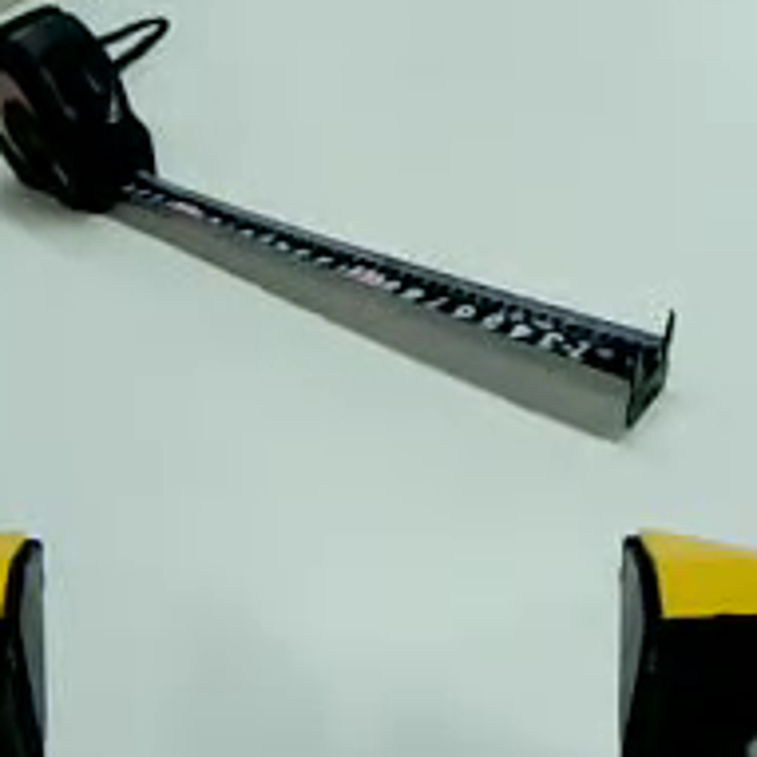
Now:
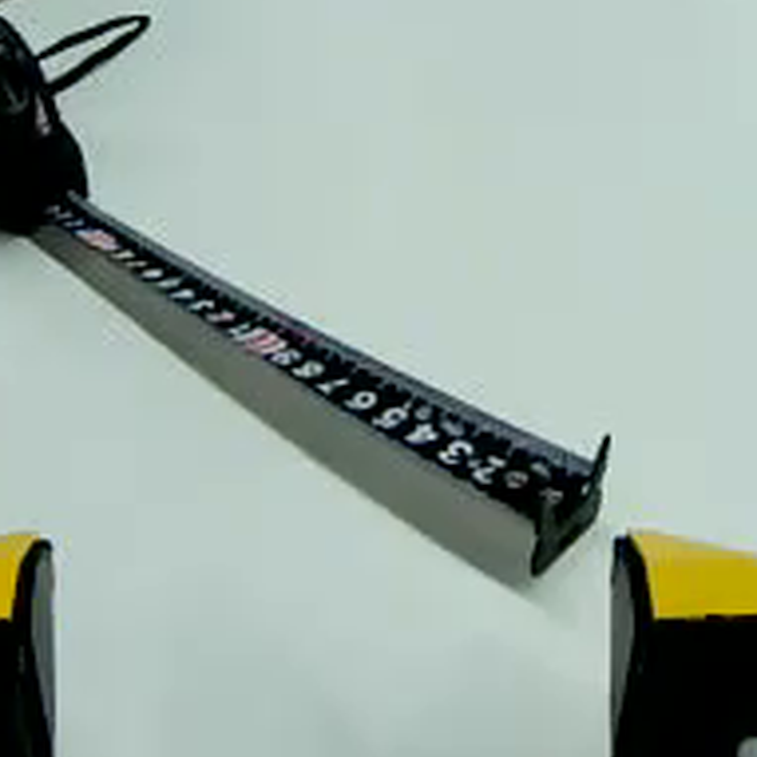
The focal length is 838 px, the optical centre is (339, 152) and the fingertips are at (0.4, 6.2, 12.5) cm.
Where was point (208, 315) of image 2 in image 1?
[307, 262]
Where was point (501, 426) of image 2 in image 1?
[582, 318]
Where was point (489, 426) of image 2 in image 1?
[573, 319]
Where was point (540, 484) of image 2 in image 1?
[622, 354]
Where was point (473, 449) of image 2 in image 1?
[563, 337]
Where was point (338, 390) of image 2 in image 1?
[442, 306]
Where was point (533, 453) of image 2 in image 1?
[612, 335]
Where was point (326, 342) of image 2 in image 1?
[421, 272]
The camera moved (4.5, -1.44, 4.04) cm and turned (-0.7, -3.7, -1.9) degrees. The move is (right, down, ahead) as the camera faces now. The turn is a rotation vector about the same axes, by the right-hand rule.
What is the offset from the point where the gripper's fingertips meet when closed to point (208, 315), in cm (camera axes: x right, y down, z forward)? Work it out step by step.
Same point in image 1: (307, 262)
Lens distortion: small
Without the rotation = (307, 262) rotated by (0.7, 3.7, 1.9) degrees = (358, 251)
Disparity in x = 358 - 208 = 150 px
Pixels from centre = 358 - 339 = 19 px
Depth = (focal length * move right - pixels from centre * move ahead) / disparity = (838 * 4.5 - 19 * 4.04) / 150 = (3771 - 76.76) / 150 = 3694.24 / 150 = 24.6 cm
Right of the camera = (x - centre x) * depth / focal length = (208 - 339) * 24.6 / 838 = -3.8 cm
Down from the camera = (y - centre y) * depth / focal length = (315 - 152) * 24.6 / 838 = 4.8 cm
Offset = (right, down, depth) - fingertips = (-3.8, 4.8, 24.6) - (0.4, 6.2, 12.5) = (-4.2, -1.4, 12.1) cm
Between the fingers? no
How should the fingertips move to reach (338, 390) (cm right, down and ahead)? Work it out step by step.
Same point in image 1: (442, 306)
Lens distortion: small
Without the rotation = (442, 306) rotated by (0.7, 3.7, 1.9) degrees = (492, 301)
Disparity in x = 492 - 338 = 154 px
Pixels from centre = 492 - 339 = 153 px
Depth = (focal length * move right - pixels from centre * move ahead) / disparity = (838 * 4.5 - 153 * 4.04) / 154 = (3771 - 618.12) / 154 = 3152.88 / 154 = 20.5 cm
Right of the camera ≈ 0.0 cm
Down from the camera ≈ 6.0 cm
Offset = (right, down, depth) - fingertips = (0.0, 6.0, 20.5) - (0.4, 6.2, 12.5) = (-0.4, -0.2, 8.0) cm
Between the fingers? no
